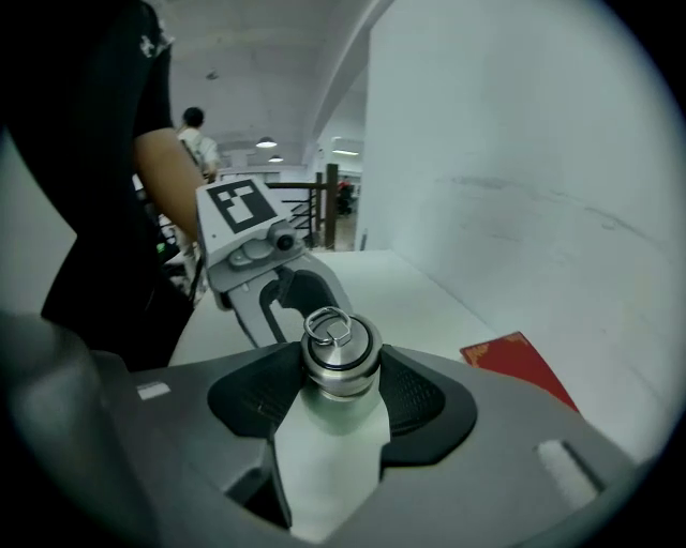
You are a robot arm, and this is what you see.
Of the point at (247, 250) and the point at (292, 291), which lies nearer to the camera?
the point at (247, 250)

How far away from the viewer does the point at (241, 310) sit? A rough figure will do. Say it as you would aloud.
one hundred seventeen millimetres

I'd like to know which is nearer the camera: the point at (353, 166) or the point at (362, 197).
the point at (362, 197)

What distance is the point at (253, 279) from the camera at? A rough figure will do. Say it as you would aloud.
one hundred thirty-five millimetres

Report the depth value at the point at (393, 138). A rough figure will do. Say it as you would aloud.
five hundred twenty-six millimetres

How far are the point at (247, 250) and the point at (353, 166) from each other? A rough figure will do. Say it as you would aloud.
four thousand eight hundred forty-seven millimetres

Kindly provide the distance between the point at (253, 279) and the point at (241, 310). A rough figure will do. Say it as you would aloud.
thirty millimetres

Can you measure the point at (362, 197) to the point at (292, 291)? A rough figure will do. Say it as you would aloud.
eight hundred twenty millimetres

